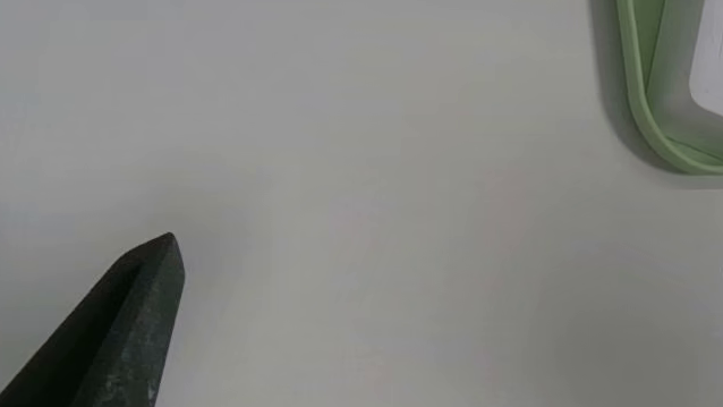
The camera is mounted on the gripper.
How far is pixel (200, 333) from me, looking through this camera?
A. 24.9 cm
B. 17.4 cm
A.
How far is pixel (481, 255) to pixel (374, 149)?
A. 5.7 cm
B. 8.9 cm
A.
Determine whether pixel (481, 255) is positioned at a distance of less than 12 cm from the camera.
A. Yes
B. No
B.
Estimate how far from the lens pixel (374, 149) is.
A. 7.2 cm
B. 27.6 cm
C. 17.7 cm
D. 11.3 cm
B.
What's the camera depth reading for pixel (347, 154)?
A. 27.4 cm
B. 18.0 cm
A.
